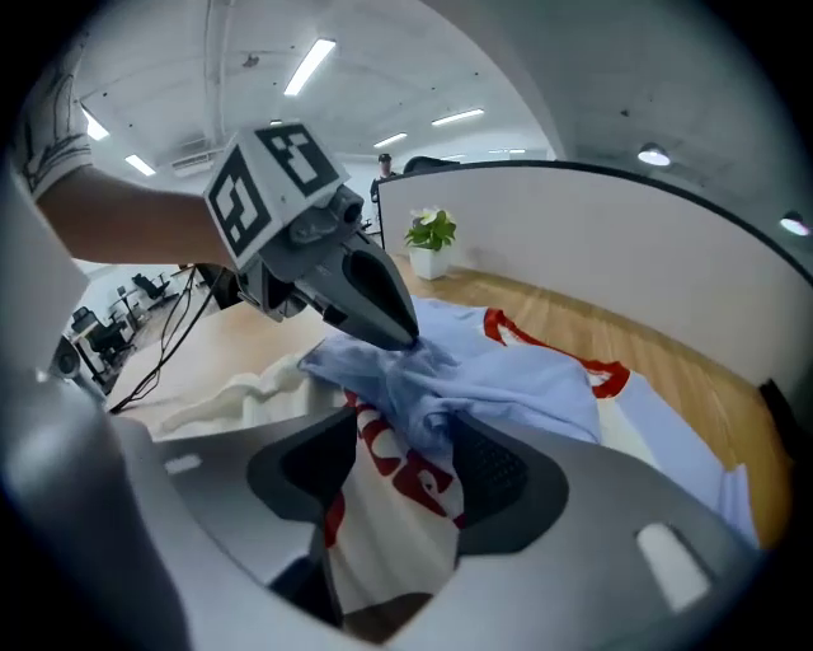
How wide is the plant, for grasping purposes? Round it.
~0.08 meters
